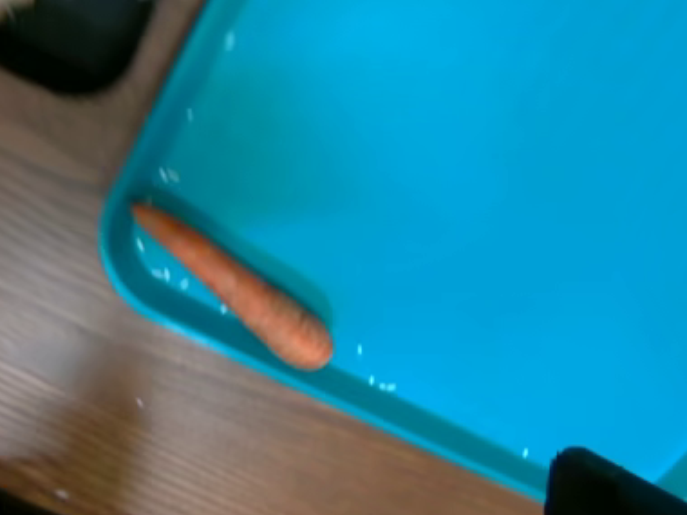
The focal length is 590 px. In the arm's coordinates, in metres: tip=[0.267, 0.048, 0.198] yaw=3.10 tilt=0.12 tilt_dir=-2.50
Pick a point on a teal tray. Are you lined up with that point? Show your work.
Teal tray: pixel (498, 132)
Spot straight below the gripper: (227, 174)
Gap right in the picture ≈ 0.134 m
Gap up in the picture ≈ 0.021 m
Picture right, in the arm's axes = (cos(yaw), sin(yaw)) = (cos(3.10), sin(3.10)) = (-0.999, 0.042)
Picture up, in the arm's axes = (-sin(yaw), cos(yaw)) = (-0.042, -0.999)
Move = gap right * picture right + gap up * picture up = 0.134 * (-0.999, 0.042) + 0.021 * (-0.042, -0.999) = (-0.135, -0.015) m
Goal = tip + move = (0.267, 0.048) + (-0.135, -0.015) = (0.132, 0.033) m
Distance to move = sqrt((-0.135)^2 + (-0.015)^2) = 0.136 m
Lined up (within 0.02 m)? 0.136 >= 0.02, so no
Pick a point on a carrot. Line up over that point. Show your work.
Carrot: pixel (277, 320)
Spot straight below the gripper: (227, 174)
Gap right in the picture ≈ 0.023 m
Gap up in the picture ≈ -0.069 m
Picture right, in the arm's axes = (cos(yaw), sin(yaw)) = (cos(3.10), sin(3.10)) = (-0.999, 0.042)
Picture up, in the arm's axes = (-sin(yaw), cos(yaw)) = (-0.042, -0.999)
Move = gap right * picture right + gap up * picture up = 0.023 * (-0.999, 0.042) + (-0.069) * (-0.042, -0.999) = (-0.020, 0.070) m
Goal = tip + move = (0.267, 0.048) + (-0.020, 0.070) = (0.247, 0.118) m
Distance to move = sqrt((-0.020)^2 + 0.070^2) = 0.073 m
Lined up already (within 0.02 m)? 0.073 >= 0.02, so no
